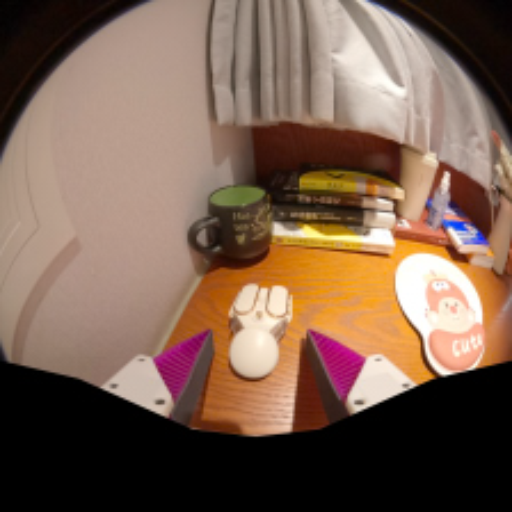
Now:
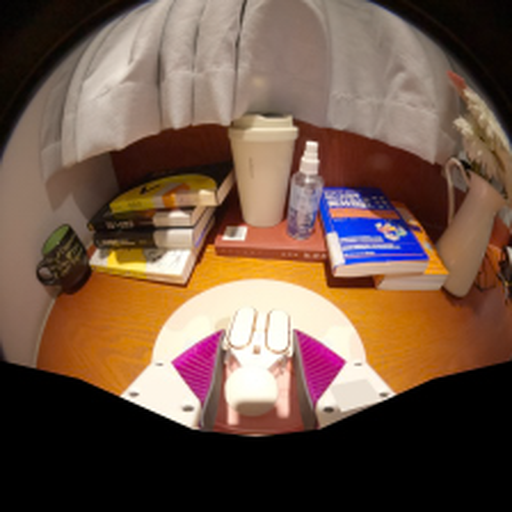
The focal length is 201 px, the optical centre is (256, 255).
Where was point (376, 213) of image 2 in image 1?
[460, 218]
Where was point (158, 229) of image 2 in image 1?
[366, 210]
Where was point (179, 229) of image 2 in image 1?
[384, 213]
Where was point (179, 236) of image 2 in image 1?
[385, 218]
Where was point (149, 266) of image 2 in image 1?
[364, 239]
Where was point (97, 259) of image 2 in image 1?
[283, 230]
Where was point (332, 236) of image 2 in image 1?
[451, 230]
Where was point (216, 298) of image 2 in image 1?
[412, 263]
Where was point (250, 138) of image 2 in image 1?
[424, 162]
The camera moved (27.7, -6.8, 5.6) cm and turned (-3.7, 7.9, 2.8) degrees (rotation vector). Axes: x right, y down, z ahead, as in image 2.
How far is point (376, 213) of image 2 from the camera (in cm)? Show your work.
Same point in image 1: (460, 218)
Lens distortion: too large to triangulate
Depth ≈ 28.1 cm
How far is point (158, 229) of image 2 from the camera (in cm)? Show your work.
Same point in image 1: (366, 210)
Lens distortion: too large to triangulate
Depth ≈ 25.8 cm
